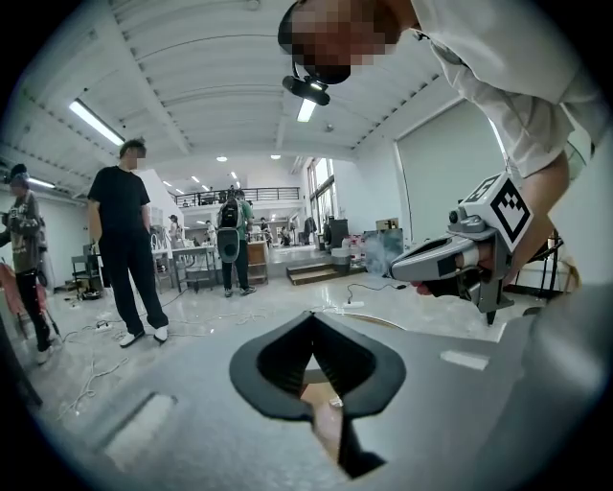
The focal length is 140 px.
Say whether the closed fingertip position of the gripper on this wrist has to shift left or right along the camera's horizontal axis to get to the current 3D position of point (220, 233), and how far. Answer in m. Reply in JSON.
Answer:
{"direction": "left", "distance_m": 1.189}

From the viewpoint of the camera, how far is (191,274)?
2409mm

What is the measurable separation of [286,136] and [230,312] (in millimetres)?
3362

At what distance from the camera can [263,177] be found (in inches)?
298.19

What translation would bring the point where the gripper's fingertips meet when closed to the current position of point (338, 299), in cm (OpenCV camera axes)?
(36.9, 65.9, 161.7)

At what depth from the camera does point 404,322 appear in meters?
1.036

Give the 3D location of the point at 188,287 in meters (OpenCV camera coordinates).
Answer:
(-2.490, 0.911, 2.408)

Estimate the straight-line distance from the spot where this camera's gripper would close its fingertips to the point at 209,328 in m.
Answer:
1.653

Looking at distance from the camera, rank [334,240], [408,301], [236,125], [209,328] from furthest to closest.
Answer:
[334,240] → [236,125] → [408,301] → [209,328]

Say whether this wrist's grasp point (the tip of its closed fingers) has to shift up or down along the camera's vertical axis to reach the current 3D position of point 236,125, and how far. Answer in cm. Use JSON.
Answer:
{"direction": "up", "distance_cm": 222.0}

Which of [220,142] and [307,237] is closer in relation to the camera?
[220,142]

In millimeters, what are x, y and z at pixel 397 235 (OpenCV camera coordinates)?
(1574, -140, 2335)

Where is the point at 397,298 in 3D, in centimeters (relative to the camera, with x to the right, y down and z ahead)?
(106.3, 66.2, 149.6)

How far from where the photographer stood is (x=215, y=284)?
2593 mm

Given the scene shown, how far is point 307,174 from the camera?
7320mm

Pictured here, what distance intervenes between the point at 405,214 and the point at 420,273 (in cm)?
287.1

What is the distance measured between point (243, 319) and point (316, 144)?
3651 mm

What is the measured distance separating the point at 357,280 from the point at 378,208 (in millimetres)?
1677

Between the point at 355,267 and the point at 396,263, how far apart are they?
2835mm

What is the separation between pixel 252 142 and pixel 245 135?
0.216 metres

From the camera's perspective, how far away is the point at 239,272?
80.65 inches

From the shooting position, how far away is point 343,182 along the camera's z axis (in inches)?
163.13

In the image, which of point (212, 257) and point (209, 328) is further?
point (212, 257)

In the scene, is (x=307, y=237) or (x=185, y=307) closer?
(x=185, y=307)

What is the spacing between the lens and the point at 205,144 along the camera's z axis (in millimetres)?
2311

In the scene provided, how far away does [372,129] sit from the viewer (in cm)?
248.3

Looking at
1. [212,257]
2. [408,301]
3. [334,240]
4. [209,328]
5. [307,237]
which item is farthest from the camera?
[307,237]
